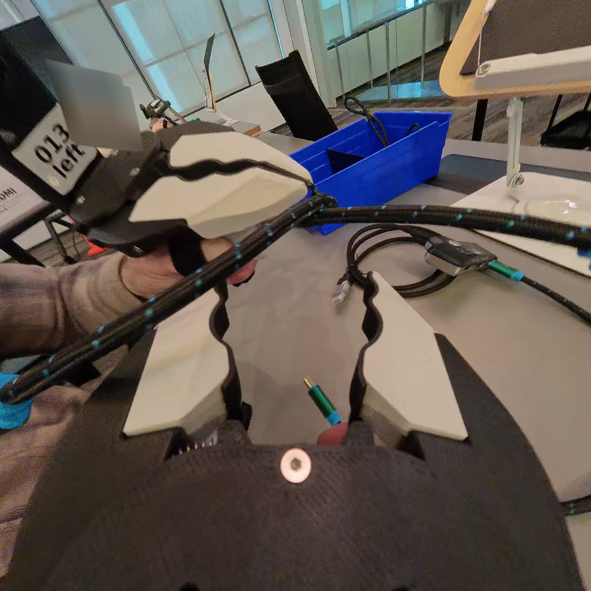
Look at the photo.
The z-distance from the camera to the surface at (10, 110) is 11.8 cm.
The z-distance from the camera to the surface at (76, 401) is 28.1 cm.
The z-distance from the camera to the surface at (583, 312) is 23.2 cm.
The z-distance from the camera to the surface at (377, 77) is 451.4 cm.
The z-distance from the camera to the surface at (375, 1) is 401.8 cm.
